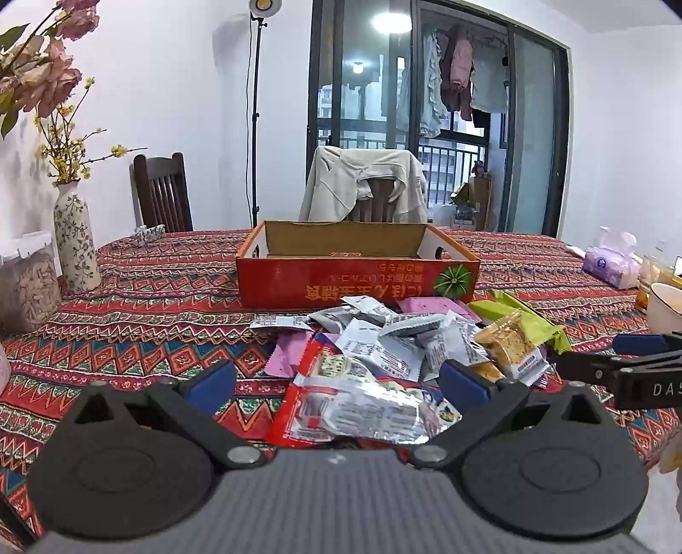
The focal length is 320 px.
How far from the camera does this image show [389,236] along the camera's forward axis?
0.626m

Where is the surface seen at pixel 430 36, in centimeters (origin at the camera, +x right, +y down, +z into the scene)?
(83.6, -224.6, 215.3)

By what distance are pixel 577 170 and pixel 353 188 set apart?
2.335 metres

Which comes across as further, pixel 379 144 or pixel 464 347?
pixel 379 144

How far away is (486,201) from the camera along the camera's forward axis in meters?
3.808

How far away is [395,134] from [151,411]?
238.8 cm

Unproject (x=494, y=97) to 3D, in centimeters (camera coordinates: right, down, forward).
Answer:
(162.0, -192.9, 259.6)

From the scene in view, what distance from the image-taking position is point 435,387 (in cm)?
27.5

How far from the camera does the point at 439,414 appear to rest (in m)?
0.228

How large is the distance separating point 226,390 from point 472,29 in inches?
136.00

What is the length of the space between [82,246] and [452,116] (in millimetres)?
4194

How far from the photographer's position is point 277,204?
76.92 inches

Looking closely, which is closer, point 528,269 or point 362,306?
point 362,306

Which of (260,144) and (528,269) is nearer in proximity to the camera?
(528,269)

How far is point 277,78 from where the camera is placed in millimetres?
1668

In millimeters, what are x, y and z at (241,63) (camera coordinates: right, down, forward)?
(-616, -1401, 1604)

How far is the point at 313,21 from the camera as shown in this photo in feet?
5.403

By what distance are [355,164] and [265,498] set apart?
1388 millimetres

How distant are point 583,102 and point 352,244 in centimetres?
289.7

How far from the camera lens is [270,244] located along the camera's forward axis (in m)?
0.594

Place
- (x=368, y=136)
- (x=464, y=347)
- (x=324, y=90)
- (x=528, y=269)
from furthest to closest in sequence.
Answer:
(x=368, y=136) > (x=324, y=90) > (x=528, y=269) > (x=464, y=347)

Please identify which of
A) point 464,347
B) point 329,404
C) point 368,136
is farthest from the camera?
point 368,136

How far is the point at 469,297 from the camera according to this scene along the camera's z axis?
1.429ft
